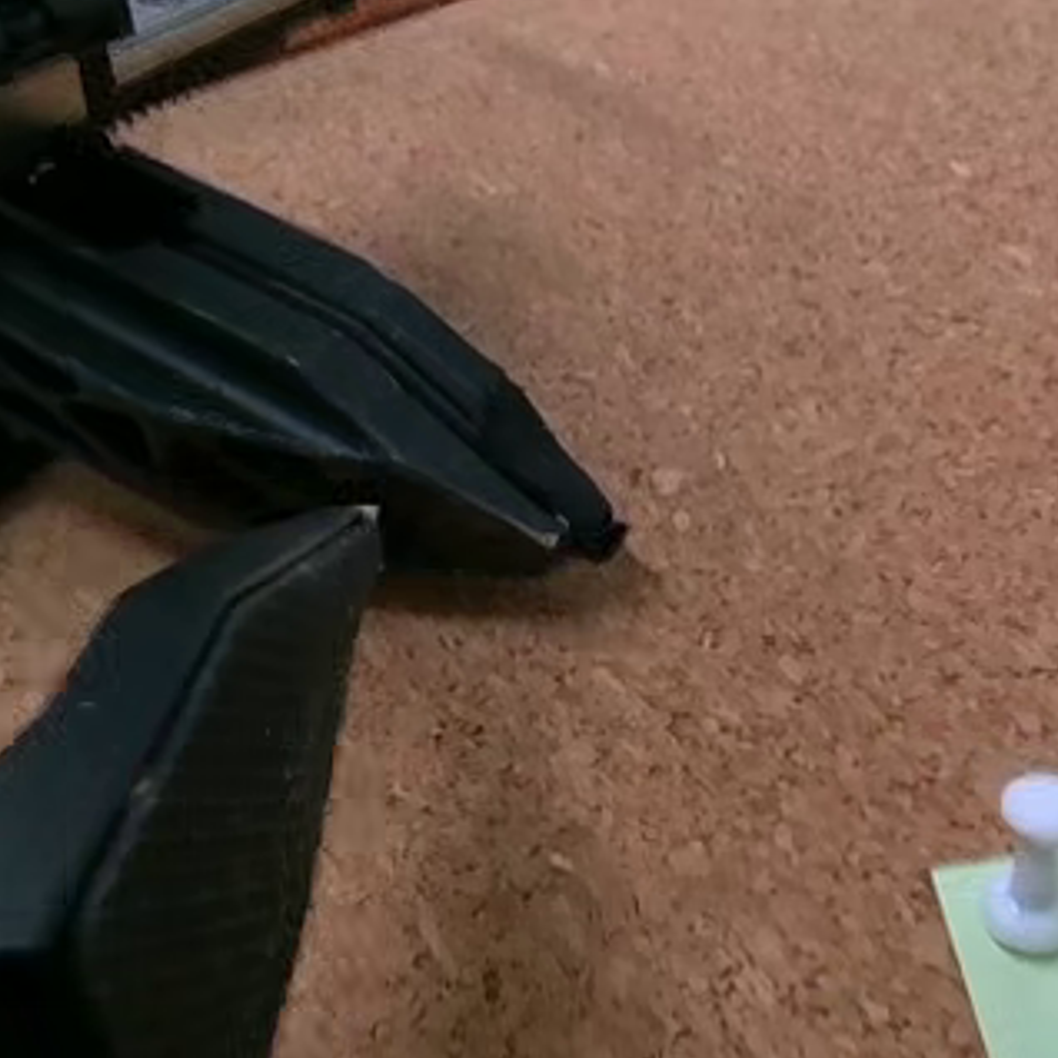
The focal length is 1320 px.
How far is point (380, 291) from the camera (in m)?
0.137
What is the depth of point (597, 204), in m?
0.204
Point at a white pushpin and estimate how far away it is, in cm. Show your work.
Pixel: (1036, 863)
Opposite edges: (1028, 952), (1051, 773)
Apparent size = √((1051 − 1028)² + (952 − 773)²) = 180 px
True size ≈ 1.5 cm
Depth = focal length × true size ÷ apparent size = 1320 × 1.5 ÷ 180 = 11.0 cm
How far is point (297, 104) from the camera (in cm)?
24.9
